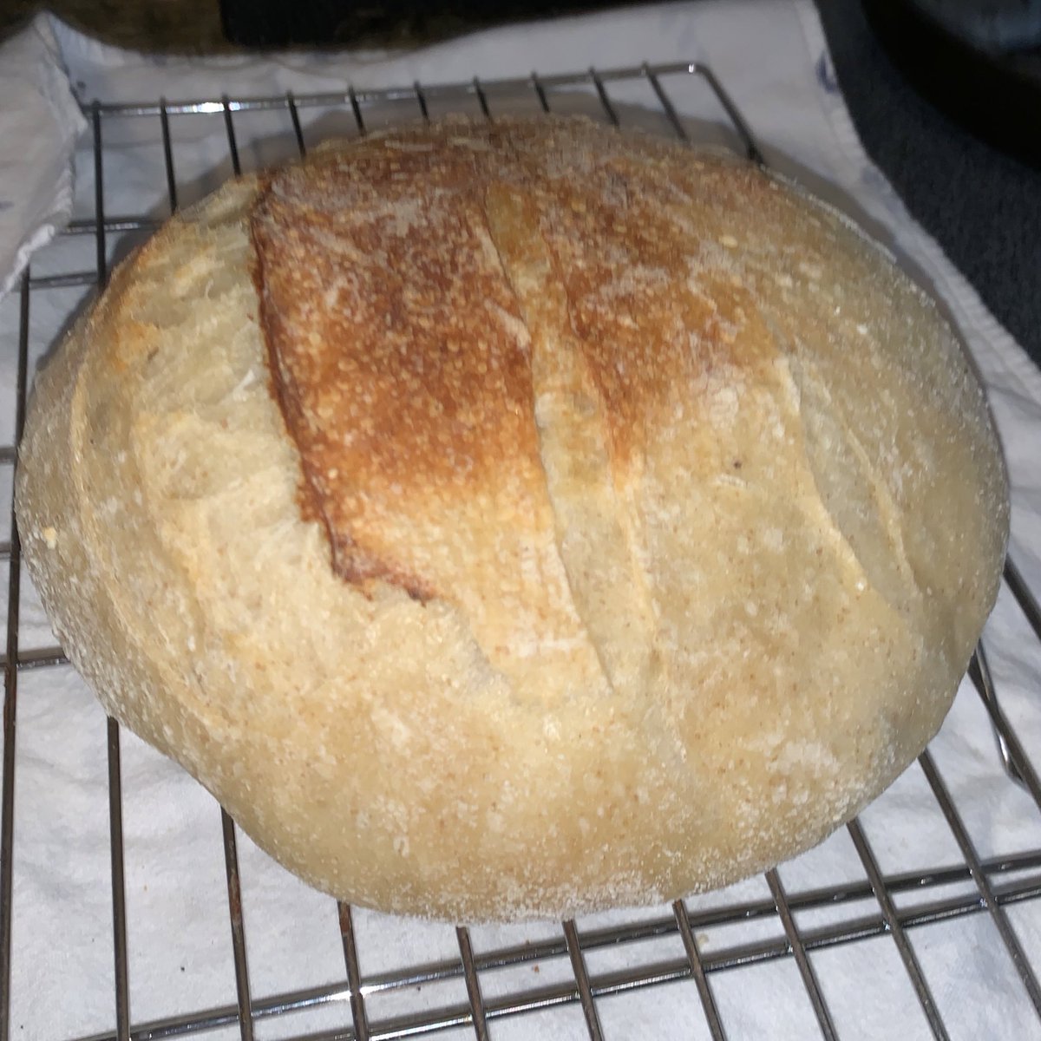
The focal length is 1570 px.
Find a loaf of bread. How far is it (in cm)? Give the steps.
Location: (520, 512)
Endpoints: (24, 475), (1000, 556)
Apparent size = √((1000 - 24)² + (556 - 475)²) = 979 px
Physical size ≈ 23.5 cm
Distance = focal length · physical size / apparent size = 1570 · 23.5 / 979 = 37.7 cm
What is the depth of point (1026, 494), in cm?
52.4
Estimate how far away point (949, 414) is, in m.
0.410
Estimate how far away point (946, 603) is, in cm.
39.9
